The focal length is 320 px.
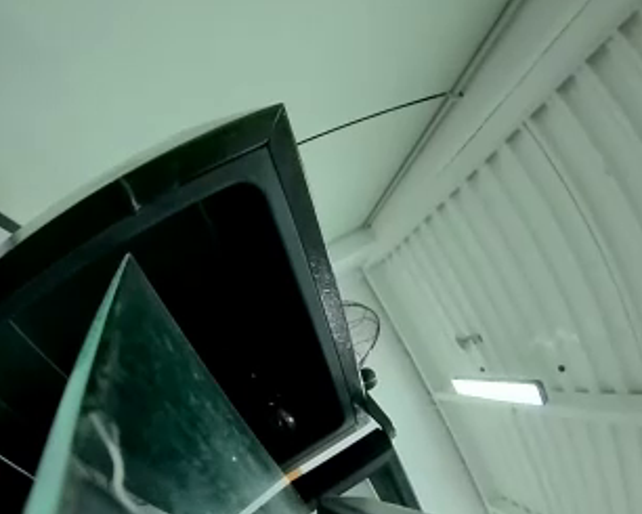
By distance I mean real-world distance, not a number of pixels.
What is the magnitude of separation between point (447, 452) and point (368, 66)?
3954mm

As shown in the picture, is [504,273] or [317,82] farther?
[504,273]

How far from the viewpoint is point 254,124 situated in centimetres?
19.4

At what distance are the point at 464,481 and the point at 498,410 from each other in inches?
54.49

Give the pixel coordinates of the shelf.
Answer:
(124, 445)

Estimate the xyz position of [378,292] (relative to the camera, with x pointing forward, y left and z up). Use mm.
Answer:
(3665, -669, -394)

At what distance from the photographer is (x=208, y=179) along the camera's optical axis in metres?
0.191

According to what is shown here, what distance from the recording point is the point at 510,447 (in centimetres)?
267.6

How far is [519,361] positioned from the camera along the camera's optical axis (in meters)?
2.376

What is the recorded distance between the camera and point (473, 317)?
9.056 ft

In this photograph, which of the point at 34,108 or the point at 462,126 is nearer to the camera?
the point at 34,108

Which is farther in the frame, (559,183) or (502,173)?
(502,173)

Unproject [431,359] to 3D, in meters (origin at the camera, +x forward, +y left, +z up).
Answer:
(3.573, -1.338, -1.166)

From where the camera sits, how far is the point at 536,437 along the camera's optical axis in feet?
7.589

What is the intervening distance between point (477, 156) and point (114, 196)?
2198mm

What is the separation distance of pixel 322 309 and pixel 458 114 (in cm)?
183.5

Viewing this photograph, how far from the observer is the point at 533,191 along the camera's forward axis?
182.1 cm

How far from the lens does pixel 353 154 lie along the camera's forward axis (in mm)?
1757
